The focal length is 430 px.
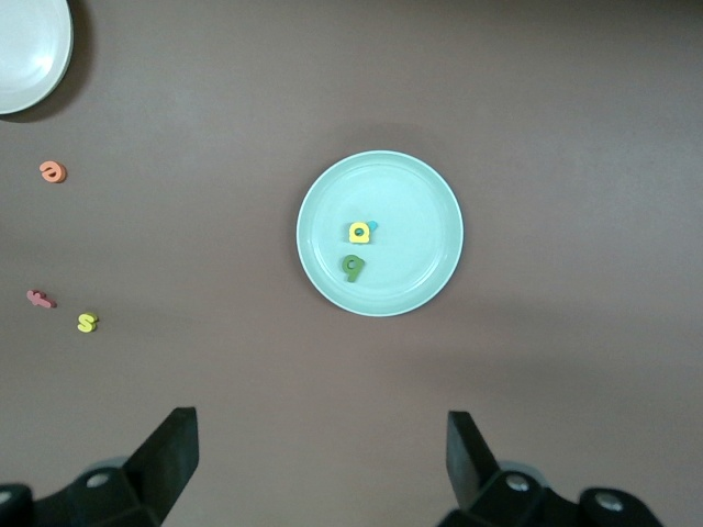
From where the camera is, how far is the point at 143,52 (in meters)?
0.503

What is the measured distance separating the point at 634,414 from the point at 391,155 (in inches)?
18.60

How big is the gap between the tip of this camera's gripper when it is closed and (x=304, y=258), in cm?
36.6

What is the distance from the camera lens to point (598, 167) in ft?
1.688

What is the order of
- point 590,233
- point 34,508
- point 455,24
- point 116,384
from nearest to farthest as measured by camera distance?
point 34,508
point 455,24
point 590,233
point 116,384

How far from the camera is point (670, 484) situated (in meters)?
0.580

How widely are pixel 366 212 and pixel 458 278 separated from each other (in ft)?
0.473

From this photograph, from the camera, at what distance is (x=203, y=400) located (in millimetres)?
576

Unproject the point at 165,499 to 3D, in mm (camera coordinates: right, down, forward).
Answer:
(-56, 69, 124)

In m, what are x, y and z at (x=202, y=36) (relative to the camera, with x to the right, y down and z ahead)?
(-0.180, -0.271, 0.499)

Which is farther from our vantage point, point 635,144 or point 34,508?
point 635,144

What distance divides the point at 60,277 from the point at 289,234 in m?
0.307

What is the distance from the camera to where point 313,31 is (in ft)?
1.627

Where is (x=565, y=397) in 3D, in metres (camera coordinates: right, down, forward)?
(0.281, 0.177, 0.563)

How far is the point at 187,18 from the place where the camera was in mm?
496

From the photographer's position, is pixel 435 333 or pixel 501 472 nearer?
pixel 501 472

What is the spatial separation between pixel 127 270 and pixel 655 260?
67.3 cm

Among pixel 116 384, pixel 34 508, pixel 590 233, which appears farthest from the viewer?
pixel 116 384

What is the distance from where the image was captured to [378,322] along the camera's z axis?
1.809ft

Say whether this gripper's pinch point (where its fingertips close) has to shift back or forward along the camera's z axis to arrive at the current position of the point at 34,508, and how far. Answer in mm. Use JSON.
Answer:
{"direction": "back", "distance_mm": 62}

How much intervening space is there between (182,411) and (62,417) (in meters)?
0.585

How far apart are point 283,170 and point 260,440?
36.6cm

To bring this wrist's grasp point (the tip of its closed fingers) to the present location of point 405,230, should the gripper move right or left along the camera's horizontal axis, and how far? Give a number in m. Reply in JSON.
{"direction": "right", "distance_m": 0.074}

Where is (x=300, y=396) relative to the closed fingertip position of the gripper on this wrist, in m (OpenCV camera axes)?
(-0.062, 0.117, 0.407)

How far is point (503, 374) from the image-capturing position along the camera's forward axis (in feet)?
1.835

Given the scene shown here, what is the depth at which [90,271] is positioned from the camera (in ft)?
1.800

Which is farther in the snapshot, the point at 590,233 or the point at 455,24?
the point at 590,233
